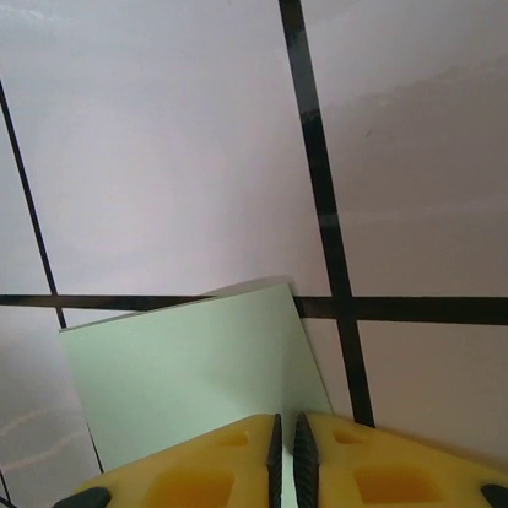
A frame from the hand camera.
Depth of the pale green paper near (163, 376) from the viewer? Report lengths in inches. around 4.6 in
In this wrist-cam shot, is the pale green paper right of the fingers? no
